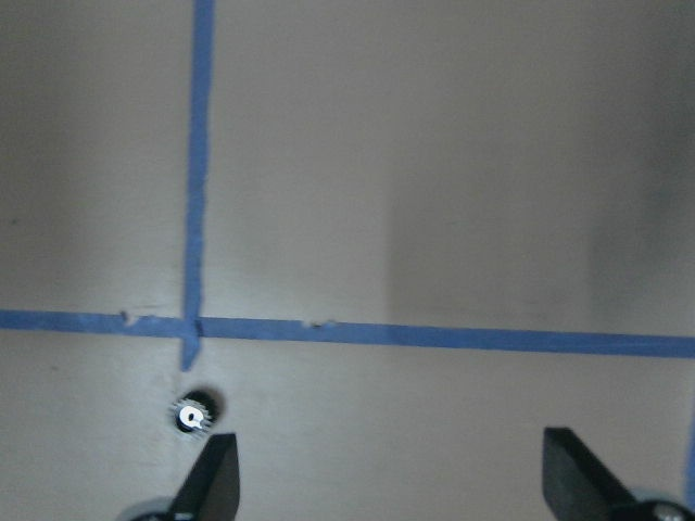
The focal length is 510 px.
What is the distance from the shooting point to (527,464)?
0.793 ft

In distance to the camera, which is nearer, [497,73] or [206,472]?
[206,472]

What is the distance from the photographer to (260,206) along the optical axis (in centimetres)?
24.0

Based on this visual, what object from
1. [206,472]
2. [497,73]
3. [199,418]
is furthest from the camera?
[199,418]

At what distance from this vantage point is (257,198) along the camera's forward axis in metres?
0.240

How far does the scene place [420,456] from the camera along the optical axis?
245 mm

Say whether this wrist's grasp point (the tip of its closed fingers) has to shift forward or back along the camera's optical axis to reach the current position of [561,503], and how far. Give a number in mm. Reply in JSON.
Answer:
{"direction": "back", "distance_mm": 28}

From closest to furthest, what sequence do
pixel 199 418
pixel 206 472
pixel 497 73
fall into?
pixel 206 472, pixel 497 73, pixel 199 418

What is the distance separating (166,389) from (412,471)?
0.417ft

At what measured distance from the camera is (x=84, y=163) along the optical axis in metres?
0.244

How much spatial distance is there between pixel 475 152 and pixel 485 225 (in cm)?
3.4

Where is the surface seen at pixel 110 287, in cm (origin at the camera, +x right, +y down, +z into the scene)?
(-11.8, 1.3, 24.8)

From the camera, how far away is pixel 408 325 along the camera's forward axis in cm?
24.0

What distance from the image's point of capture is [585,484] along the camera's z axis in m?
0.118

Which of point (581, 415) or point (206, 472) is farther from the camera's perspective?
point (581, 415)

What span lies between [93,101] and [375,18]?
139 mm

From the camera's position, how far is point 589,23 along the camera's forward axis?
0.735 feet

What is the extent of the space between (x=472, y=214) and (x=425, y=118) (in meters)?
0.049

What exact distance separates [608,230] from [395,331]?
4.25 inches

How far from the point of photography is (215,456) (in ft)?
0.427

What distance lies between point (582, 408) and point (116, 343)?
227 millimetres

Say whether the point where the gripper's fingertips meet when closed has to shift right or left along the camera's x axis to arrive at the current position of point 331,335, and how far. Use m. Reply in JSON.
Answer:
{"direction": "left", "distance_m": 0.020}

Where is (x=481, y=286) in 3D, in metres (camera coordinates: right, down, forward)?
(0.062, 0.012, 0.236)

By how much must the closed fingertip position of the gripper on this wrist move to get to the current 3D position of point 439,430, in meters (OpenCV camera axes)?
(0.031, 0.024, 0.083)

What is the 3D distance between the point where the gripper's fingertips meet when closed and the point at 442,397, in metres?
0.088

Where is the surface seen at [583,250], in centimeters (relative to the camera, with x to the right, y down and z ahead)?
(10.7, -0.5, 23.2)

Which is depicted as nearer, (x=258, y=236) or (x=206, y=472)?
(x=206, y=472)
